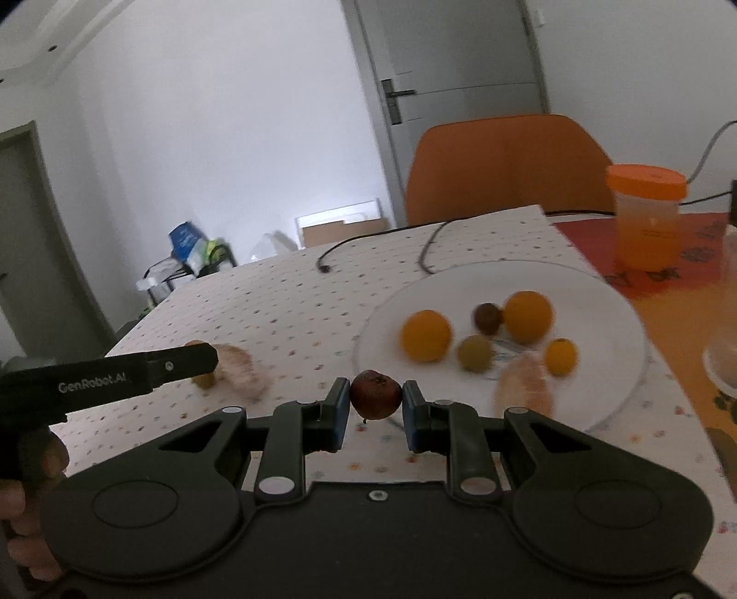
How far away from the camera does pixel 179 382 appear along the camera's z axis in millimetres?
325

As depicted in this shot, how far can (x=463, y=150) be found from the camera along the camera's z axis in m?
0.662

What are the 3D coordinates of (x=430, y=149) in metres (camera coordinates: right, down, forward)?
(0.107, -0.324, 0.664)

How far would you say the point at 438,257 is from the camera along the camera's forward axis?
1.416 ft

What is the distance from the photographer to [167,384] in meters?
0.325

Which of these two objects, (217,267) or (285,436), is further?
(217,267)

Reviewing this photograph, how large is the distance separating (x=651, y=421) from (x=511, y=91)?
1684mm

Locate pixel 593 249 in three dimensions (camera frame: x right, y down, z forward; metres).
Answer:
(0.271, -0.070, 0.374)

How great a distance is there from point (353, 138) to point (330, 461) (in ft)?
5.415

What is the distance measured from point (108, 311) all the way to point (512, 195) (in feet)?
9.985

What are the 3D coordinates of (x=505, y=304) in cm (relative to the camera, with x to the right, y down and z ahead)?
(9.8, -0.1, 25.6)

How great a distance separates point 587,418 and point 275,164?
6.007 feet

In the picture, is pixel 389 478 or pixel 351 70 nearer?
pixel 389 478

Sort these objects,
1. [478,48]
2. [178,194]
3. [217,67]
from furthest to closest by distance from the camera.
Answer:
[178,194] → [217,67] → [478,48]

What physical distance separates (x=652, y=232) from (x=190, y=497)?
16.35 inches

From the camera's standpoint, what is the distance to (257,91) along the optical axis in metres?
1.455

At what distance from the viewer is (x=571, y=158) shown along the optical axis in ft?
1.984

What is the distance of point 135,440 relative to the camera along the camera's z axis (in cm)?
25.4

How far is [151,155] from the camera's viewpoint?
5.360ft

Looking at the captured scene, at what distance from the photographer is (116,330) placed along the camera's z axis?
2.291 metres

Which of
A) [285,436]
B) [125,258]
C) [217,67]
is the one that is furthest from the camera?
[125,258]

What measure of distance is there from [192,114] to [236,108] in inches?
11.59

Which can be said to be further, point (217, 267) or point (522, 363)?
point (217, 267)
